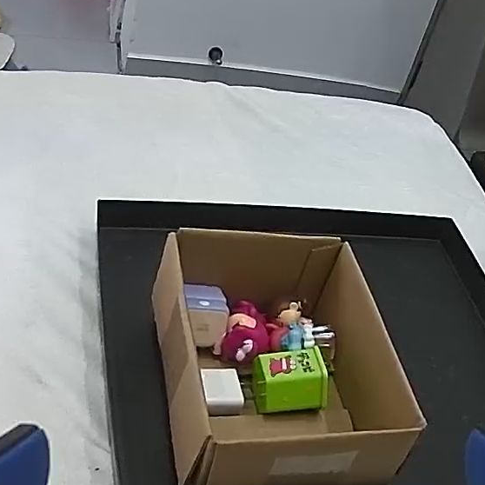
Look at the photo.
The cardboard box at pixel (347, 448) should sit in the middle of the final image. Trimming is not allowed, only adding canvas: which side, right or left? Format: JSON
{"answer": "right"}
Which way must the camera pan, left or right, for the black tray at pixel (468, 365) to leave the frame without ever passing the middle? Format: JSON
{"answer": "left"}
Turn this picture through a full turn: is the cardboard box at pixel (347, 448) then on the right or left of it? Format: JSON
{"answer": "right"}
